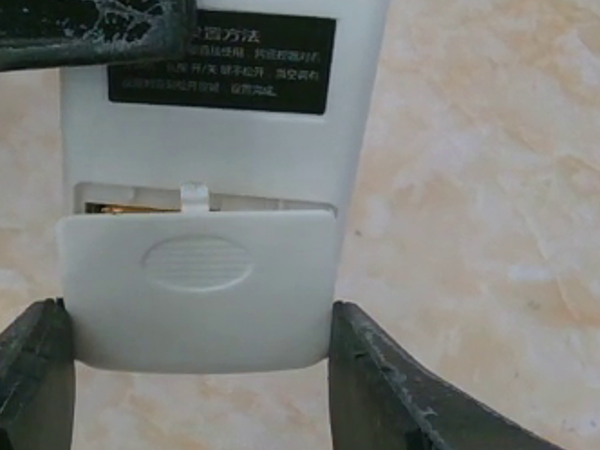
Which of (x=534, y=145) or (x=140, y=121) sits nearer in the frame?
(x=140, y=121)

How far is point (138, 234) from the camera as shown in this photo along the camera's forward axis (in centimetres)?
13.5

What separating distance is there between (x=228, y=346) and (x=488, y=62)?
402 millimetres

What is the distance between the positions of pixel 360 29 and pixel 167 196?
0.142 ft

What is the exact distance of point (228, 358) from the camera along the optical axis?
0.486ft

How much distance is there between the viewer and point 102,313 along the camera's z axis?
0.140 m

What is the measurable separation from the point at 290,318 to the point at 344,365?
0.023m

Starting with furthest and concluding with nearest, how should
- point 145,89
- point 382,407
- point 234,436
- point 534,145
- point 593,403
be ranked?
point 534,145, point 593,403, point 234,436, point 145,89, point 382,407

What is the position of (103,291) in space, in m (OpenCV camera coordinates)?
(-0.036, 0.012, 0.138)

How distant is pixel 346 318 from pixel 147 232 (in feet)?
0.122

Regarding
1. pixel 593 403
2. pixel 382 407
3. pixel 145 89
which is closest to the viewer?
pixel 382 407

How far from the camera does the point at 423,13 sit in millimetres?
516

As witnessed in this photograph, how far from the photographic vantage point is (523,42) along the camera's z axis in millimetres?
516

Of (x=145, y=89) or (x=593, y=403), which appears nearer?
(x=145, y=89)

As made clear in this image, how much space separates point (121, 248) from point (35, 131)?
33.1cm

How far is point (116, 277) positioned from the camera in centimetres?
13.7

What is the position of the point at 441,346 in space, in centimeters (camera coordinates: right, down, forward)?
(7.2, 6.3, 41.8)

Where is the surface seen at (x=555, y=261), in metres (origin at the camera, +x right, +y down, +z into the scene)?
(0.140, 0.020, 0.450)

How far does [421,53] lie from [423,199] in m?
0.105

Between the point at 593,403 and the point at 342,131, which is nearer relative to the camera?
the point at 342,131

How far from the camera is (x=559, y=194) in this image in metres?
0.469

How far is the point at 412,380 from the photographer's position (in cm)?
10.6

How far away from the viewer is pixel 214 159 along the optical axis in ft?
0.431
